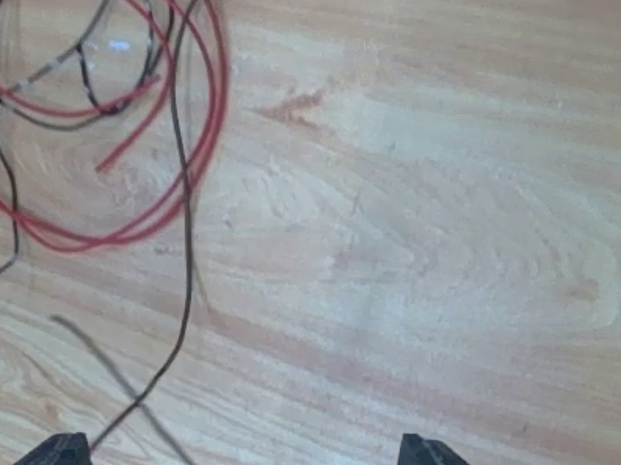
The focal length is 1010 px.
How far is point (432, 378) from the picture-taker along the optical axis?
31.9cm

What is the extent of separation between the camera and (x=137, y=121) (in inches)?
14.42

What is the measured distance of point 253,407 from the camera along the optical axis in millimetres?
341

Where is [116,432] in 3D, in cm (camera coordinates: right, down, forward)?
(-7.1, 7.4, 36.1)

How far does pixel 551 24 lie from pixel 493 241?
0.218 ft

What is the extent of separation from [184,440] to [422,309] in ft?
0.322

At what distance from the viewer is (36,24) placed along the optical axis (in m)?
0.385

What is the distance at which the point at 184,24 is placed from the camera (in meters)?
0.361

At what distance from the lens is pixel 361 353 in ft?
1.077

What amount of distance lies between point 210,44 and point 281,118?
39 millimetres

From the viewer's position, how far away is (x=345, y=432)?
1.077 ft

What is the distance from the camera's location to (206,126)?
355 millimetres

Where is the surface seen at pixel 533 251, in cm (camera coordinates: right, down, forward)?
(6.6, 0.6, 31.0)

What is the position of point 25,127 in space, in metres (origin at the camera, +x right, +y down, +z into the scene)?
(-0.109, -0.039, 0.385)

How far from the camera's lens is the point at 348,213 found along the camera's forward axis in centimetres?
33.3
